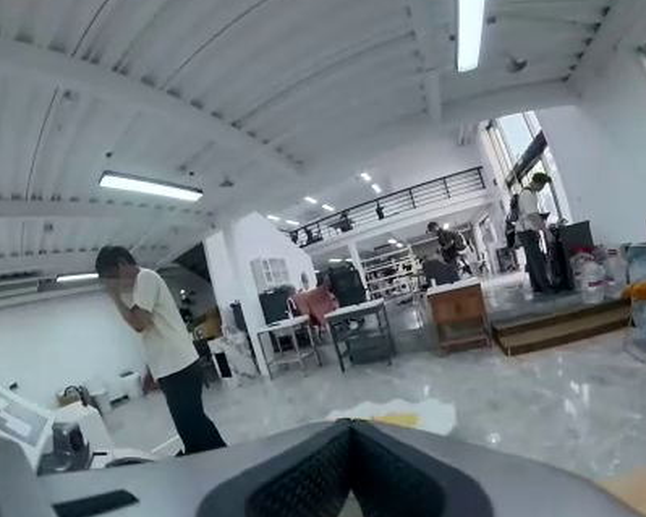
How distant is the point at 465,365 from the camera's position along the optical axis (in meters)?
2.077

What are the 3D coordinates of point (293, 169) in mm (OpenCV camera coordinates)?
(-423, -1268, 3478)

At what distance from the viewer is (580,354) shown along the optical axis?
1.357m

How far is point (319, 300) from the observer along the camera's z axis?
12.763 ft

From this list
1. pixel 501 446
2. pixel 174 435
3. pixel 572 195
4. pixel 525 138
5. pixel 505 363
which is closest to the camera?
pixel 501 446

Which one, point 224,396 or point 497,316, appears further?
point 224,396

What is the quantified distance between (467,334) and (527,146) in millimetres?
5107

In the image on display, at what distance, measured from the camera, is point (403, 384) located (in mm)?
2114

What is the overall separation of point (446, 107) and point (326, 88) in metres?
1.629

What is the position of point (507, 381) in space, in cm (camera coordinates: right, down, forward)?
(151.3, 97.6, 150.1)

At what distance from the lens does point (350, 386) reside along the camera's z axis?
96.62 inches

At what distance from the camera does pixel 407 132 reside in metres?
3.027

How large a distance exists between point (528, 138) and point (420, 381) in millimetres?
5909

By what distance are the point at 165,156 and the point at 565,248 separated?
5.072 m

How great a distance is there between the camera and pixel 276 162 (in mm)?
3149

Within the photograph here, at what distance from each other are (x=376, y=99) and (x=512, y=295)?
3496 mm

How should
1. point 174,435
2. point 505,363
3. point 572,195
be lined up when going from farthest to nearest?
point 572,195
point 174,435
point 505,363

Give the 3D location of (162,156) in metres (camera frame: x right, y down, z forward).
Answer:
(-1.799, -1.182, 2.513)

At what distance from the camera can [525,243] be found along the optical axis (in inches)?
111.43

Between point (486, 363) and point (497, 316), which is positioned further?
point (497, 316)

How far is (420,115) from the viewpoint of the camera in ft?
9.570

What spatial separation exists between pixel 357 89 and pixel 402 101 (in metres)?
0.640
